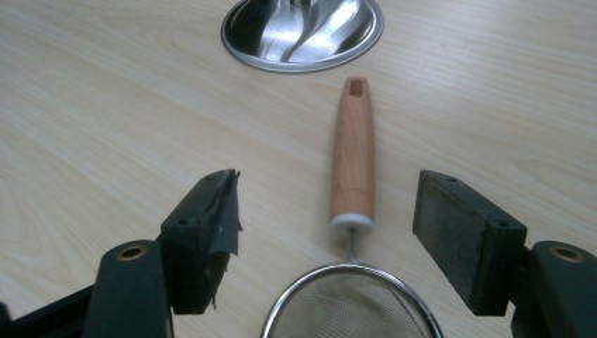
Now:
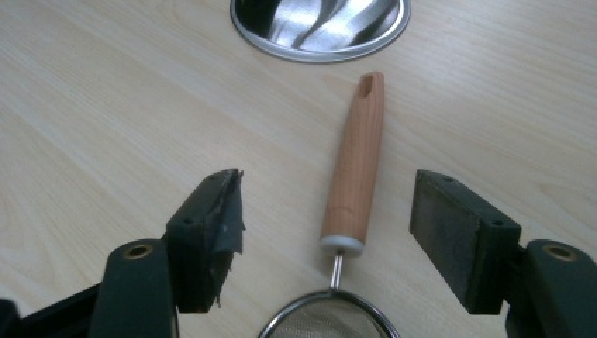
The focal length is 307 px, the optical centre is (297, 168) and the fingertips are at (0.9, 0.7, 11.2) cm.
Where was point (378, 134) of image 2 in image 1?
[371, 129]
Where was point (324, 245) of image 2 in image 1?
[335, 224]
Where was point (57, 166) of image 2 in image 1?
[69, 180]
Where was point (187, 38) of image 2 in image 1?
[184, 61]
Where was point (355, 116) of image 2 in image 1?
[352, 113]
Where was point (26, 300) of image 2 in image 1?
[45, 300]
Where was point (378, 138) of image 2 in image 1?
[371, 133]
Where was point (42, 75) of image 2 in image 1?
[54, 103]
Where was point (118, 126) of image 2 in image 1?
[125, 141]
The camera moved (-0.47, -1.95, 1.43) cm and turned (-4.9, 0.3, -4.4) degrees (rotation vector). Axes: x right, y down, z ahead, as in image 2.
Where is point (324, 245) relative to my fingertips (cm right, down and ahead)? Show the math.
In image 1: (335, 224)
Lens distortion: small
Corrected for the turn = (335, 224) rotated by (4.9, -0.3, 4.4) degrees = (330, 200)
Parallax in y = 200 − 245 = -45 px
Pixels from centre = 200 − 168 = 32 px
Depth = (focal length × move down − pixels from centre × move ahead) ÷ parallax = (307 × (-1.95) − 32 × 1.43) ÷ (-45) = (-598.65 − 45.76) ÷ (-45) = -644.41 ÷ (-45) = 14.3 cm
Right of the camera = (x − centre x) × depth ÷ focal length = (324 − 297) × 14.3 ÷ 307 = 1.3 cm
Down from the camera = (y − centre y) × depth ÷ focal length = (245 − 168) × 14.3 ÷ 307 = 3.6 cm
From the fingertips = (right, down, depth) − fingertips = (1.3, 3.6, 14.3) − (0.9, 0.7, 11.2) = (0.4, 2.9, 3.1) cm
Between the fingers? no
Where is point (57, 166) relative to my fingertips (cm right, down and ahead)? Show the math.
In image 1: (69, 180)
Lens distortion: small
Corrected for the turn = (69, 180) rotated by (4.9, -0.3, 4.4) degrees = (67, 136)
Parallax in y = 136 − 166 = -30 px
Pixels from centre = 136 − 168 = -32 px
Depth = (focal length × move down − pixels from centre × move ahead) ÷ parallax = (307 × (-1.95) − (-32) × 1.43) ÷ (-30) = (-598.65 − (-45.76)) ÷ (-30) = -552.89 ÷ (-30) = 18.4 cm
Right of the camera ≈ -14.6 cm
Down from the camera ≈ -0.1 cm
From the fingertips = (right, down, depth) − fingertips = (-14.6, -0.1, 18.4) − (0.9, 0.7, 11.2) = (-15.5, -0.8, 7.2) cm
Between the fingers? no
